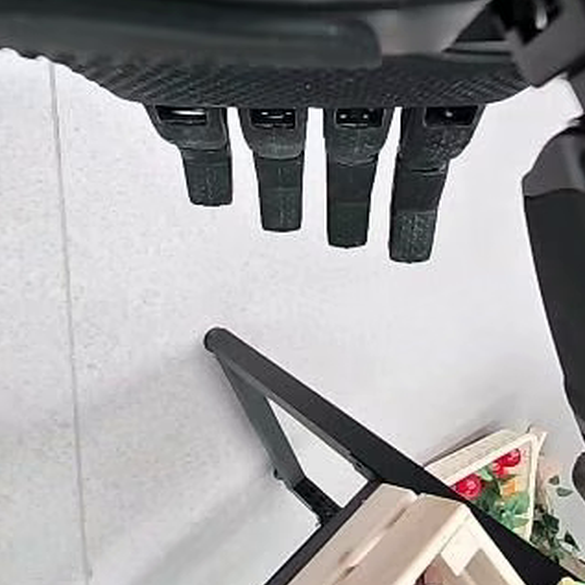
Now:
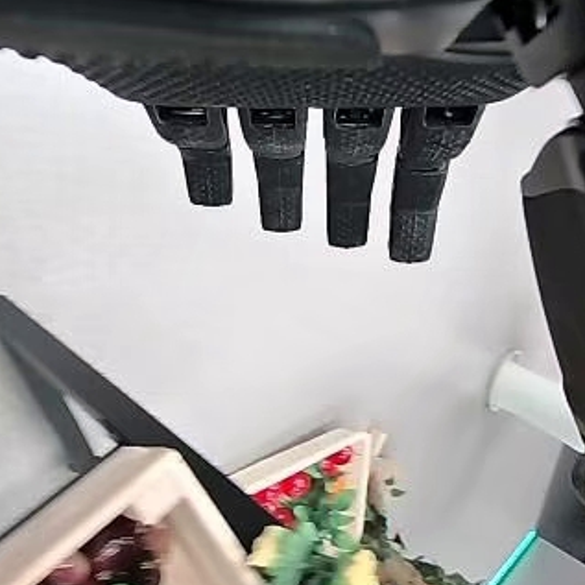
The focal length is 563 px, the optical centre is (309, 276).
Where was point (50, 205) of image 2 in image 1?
[254, 243]
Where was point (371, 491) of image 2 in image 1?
[538, 491]
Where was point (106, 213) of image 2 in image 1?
[298, 243]
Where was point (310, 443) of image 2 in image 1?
[478, 445]
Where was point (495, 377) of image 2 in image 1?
out of view
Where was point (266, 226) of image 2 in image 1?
on the gripper
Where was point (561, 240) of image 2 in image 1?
on the gripper
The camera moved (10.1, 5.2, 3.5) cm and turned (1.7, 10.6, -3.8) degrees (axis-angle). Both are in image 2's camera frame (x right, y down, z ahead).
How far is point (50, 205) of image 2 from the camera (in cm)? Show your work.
Same point in image 1: (254, 243)
Lens distortion: small
Without the rotation = (254, 243) rotated by (-1.7, -10.6, 3.8) degrees = (148, 252)
Disparity in x = 148 - 50 = 98 px
Pixels from centre = 148 - 309 = -161 px
Depth = (focal length * move right - pixels from centre * move ahead) / disparity = (563 * 10.1 - (-161) * 3.5) / 98 = (5686.3 - (-563.5)) / 98 = 6249.8 / 98 = 63.8 cm
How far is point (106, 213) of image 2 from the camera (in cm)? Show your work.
Same point in image 1: (298, 243)
Lens distortion: small
Without the rotation = (298, 243) rotated by (-1.7, -10.6, 3.8) degrees = (194, 255)
Disparity in x = 194 - 106 = 88 px
Pixels from centre = 194 - 309 = -115 px
Depth = (focal length * move right - pixels from centre * move ahead) / disparity = (563 * 10.1 - (-115) * 3.5) / 88 = (5686.3 - (-402.5)) / 88 = 6088.8 / 88 = 69.2 cm
